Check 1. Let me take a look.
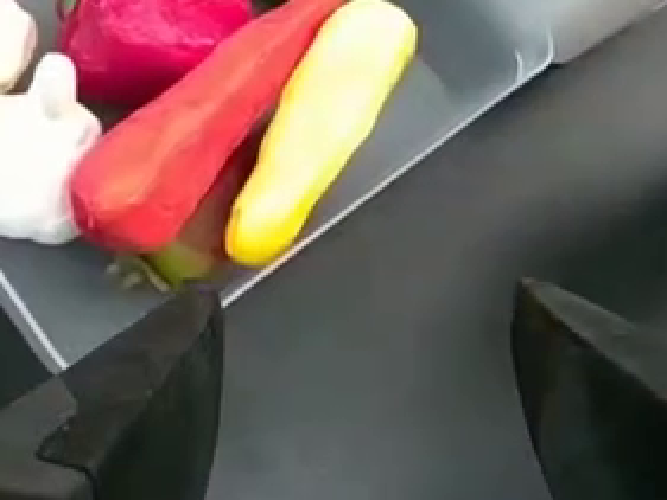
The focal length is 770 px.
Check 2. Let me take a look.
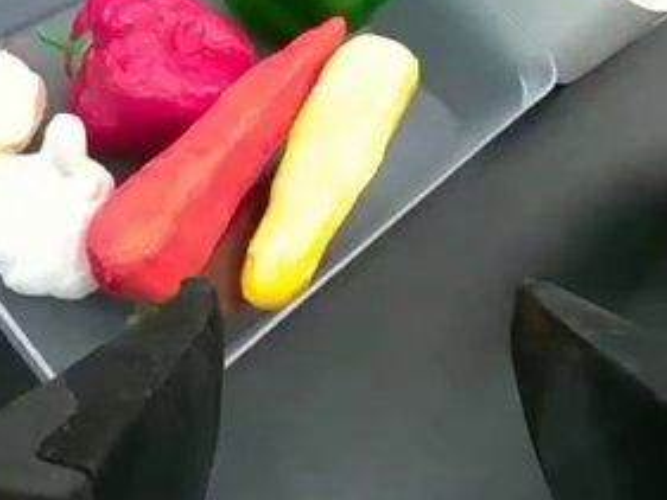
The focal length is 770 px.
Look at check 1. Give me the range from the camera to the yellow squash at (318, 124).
28.5 centimeters
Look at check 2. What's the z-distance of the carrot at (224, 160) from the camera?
28.0 centimeters
